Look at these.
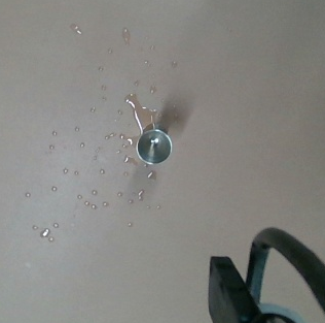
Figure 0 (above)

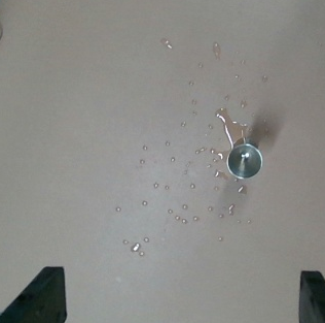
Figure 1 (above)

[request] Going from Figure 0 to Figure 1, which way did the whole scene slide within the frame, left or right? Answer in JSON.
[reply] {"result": "right"}
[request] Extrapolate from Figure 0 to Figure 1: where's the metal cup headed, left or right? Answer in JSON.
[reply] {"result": "right"}
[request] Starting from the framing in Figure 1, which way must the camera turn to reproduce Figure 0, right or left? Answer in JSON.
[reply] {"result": "right"}
